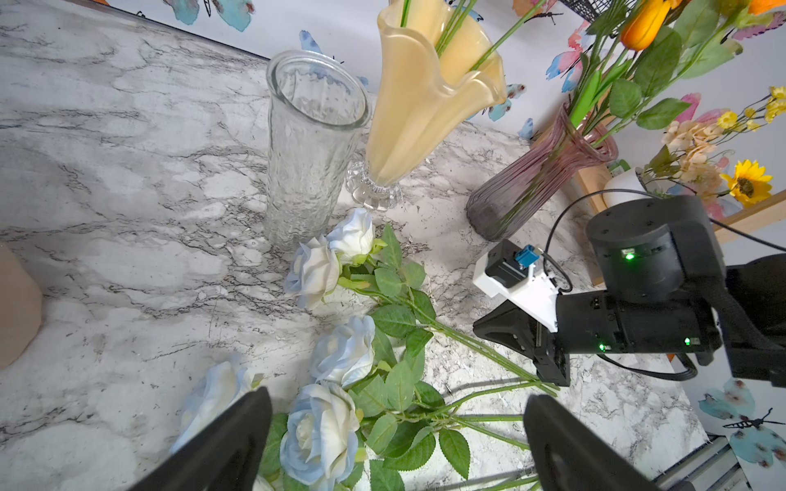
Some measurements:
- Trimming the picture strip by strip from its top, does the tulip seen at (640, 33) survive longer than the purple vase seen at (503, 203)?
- no
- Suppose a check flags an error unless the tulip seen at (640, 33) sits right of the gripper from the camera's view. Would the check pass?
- yes
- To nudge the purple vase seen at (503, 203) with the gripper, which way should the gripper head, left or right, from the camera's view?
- right
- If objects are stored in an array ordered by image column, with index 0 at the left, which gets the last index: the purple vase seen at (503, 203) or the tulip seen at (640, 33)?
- the tulip
